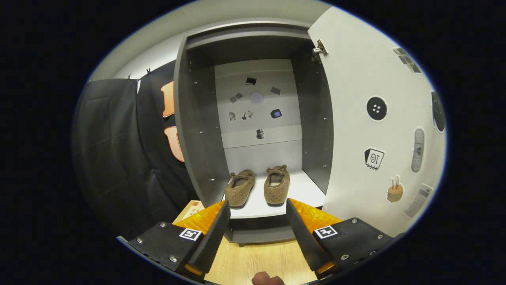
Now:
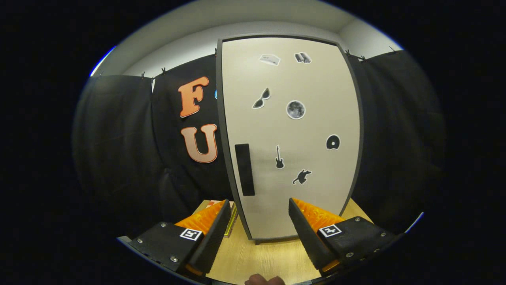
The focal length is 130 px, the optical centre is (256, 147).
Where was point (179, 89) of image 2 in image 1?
[162, 89]
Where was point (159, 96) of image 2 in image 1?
[144, 96]
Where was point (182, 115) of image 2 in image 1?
[164, 115]
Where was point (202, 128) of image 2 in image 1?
hidden
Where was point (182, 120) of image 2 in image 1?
[164, 120]
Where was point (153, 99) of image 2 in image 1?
[138, 100]
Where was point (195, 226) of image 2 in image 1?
on the gripper
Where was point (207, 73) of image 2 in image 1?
hidden
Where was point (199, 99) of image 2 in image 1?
hidden
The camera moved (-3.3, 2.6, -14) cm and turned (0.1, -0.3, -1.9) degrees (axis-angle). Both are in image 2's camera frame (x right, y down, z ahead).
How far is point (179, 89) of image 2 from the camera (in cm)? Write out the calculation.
Match in image 1: (162, 89)
Lens distortion: too large to triangulate
Depth by eye ≈ 70.9 cm
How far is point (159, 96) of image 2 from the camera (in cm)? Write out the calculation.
Match in image 1: (144, 96)
Lens distortion: too large to triangulate
Depth by eye ≈ 72.7 cm
